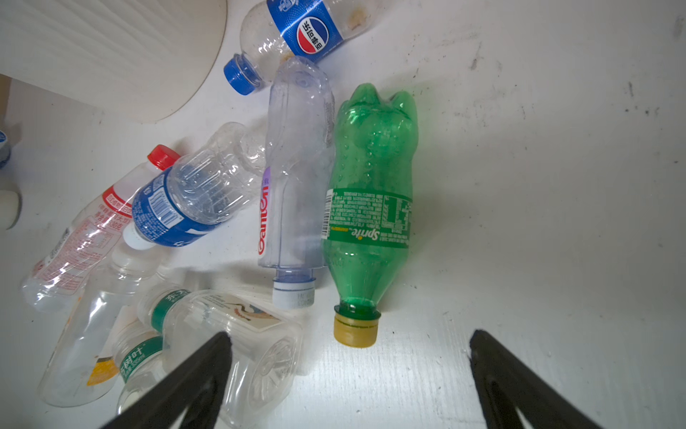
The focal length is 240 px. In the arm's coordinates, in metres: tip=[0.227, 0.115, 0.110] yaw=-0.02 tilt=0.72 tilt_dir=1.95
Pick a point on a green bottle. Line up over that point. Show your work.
Green bottle: at (365, 233)
Where the gripper would land: (391, 301)
Gap right in the image ≈ -0.003 m
Gap up in the image ≈ 0.045 m
Image right, in the arm's axes = (cos(yaw), sin(yaw)) = (cos(-0.02), sin(-0.02)) = (1.000, -0.020)
Image up, in the arm's axes = (-sin(yaw), cos(yaw)) = (0.020, 1.000)
Move = gap right · image right + gap up · image up = -0.003 · (1.000, -0.020) + 0.045 · (0.020, 1.000) = (-0.002, 0.045) m
New position = tip + move = (0.227, 0.115) + (-0.002, 0.045) = (0.225, 0.160) m
Distance to move = √((-0.002)² + 0.045²) = 0.045 m
Lined up before the move (within 0.02 m)? 0.045 ≥ 0.02, so no
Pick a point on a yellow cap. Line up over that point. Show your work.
Yellow cap: at (353, 333)
Where the gripper would land: (391, 301)
Gap right in the image ≈ -0.017 m
Gap up in the image ≈ -0.011 m
Image right, in the arm's axes = (cos(yaw), sin(yaw)) = (cos(-0.02), sin(-0.02)) = (1.000, -0.020)
Image up, in the arm's axes = (-sin(yaw), cos(yaw)) = (0.020, 1.000)
Move = gap right · image right + gap up · image up = -0.017 · (1.000, -0.020) + (-0.011) · (0.020, 1.000) = (-0.017, -0.011) m
New position = tip + move = (0.227, 0.115) + (-0.017, -0.011) = (0.210, 0.104) m
Distance to move = √((-0.017)² + (-0.011)²) = 0.02025 m
Lined up before the move (within 0.02 m)? 0.02025 ≥ 0.02, so no
